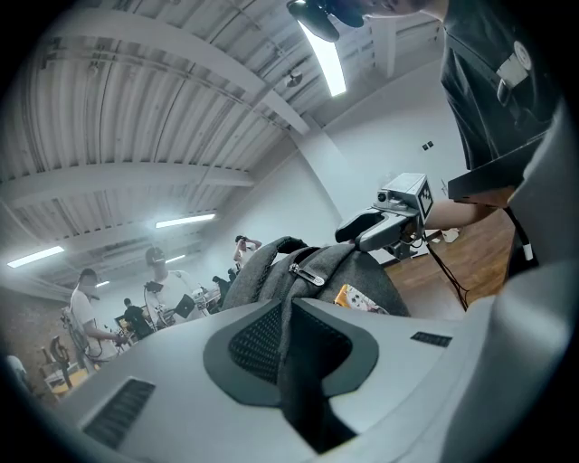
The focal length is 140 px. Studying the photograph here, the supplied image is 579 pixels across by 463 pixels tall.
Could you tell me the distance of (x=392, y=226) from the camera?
0.18 metres

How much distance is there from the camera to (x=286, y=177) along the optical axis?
279.1 cm

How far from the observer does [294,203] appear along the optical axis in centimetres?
283.9

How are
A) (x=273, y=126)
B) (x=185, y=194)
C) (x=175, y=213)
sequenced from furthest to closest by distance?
(x=175, y=213) → (x=185, y=194) → (x=273, y=126)

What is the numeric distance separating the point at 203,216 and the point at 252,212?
3.840 feet

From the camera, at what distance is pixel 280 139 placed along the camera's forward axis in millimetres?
2586

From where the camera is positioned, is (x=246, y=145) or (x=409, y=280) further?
(x=246, y=145)

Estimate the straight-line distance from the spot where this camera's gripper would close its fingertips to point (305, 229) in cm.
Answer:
276.5

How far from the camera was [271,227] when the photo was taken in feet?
10.44

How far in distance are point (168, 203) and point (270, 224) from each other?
91.28 inches

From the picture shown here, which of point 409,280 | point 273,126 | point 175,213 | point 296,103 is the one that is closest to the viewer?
point 409,280

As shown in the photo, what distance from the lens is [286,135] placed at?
2510 mm

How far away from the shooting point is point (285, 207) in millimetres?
2943

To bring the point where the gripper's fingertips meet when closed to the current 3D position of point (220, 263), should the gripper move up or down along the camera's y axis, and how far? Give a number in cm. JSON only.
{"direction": "down", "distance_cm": 114.7}

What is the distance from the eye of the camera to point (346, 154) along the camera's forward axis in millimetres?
2147

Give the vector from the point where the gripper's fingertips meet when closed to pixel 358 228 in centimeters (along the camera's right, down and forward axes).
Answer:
(13.2, -5.3, 14.1)

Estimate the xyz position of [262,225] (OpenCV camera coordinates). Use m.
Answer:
(-0.589, -0.065, 3.279)

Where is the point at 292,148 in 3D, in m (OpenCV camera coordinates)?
(0.111, -1.612, 2.545)

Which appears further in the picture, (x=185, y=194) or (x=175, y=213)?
(x=175, y=213)

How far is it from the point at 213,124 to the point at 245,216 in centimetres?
226.7

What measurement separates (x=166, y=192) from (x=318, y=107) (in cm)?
330.1

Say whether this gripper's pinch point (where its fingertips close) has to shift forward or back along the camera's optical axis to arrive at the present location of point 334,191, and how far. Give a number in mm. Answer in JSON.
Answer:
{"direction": "forward", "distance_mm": 2110}

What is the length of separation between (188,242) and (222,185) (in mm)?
2680

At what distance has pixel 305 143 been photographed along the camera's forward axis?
226.1cm

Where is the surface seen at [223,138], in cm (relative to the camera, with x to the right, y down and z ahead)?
(-99.5, -141.3, 182.5)

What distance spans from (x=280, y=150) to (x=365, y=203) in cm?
199.1

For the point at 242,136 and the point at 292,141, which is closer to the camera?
the point at 242,136
